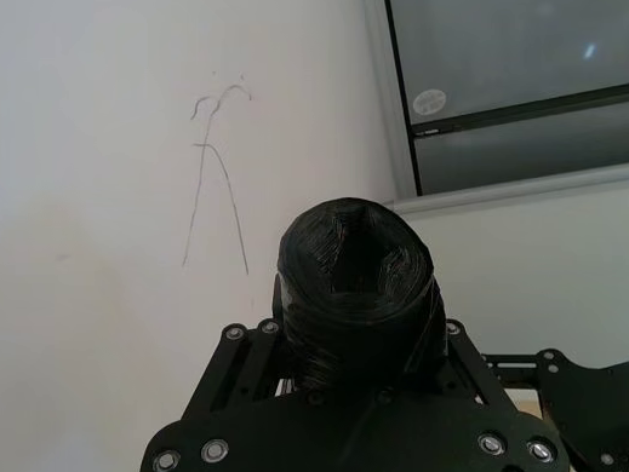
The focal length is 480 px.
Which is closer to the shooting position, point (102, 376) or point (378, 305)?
point (378, 305)

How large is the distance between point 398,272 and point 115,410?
19.7cm

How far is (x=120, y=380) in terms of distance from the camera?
10.36 inches

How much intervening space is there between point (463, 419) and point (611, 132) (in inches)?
46.81

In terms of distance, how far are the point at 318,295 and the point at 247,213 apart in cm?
30.8

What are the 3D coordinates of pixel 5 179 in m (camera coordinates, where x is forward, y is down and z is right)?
(0.212, -0.025, -0.136)

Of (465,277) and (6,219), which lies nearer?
(6,219)

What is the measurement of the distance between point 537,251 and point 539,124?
41.0 centimetres

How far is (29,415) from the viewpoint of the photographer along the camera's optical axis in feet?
0.69

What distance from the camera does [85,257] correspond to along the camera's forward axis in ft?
0.82

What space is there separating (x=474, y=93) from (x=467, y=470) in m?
1.11

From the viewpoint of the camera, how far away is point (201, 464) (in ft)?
0.35

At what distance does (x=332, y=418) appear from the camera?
11.8cm

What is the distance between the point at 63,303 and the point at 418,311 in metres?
0.19

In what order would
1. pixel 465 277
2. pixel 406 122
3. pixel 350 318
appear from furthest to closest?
1. pixel 406 122
2. pixel 465 277
3. pixel 350 318

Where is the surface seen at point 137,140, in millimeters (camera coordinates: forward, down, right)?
(295, -59, -109)

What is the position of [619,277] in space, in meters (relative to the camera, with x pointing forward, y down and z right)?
(0.796, 0.071, 0.522)

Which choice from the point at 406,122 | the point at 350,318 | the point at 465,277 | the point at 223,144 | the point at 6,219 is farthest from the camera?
the point at 406,122

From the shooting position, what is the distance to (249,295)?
41.2cm

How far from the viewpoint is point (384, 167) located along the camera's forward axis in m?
1.11

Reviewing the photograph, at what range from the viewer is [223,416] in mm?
119

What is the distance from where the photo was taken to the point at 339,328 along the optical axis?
12.4 cm
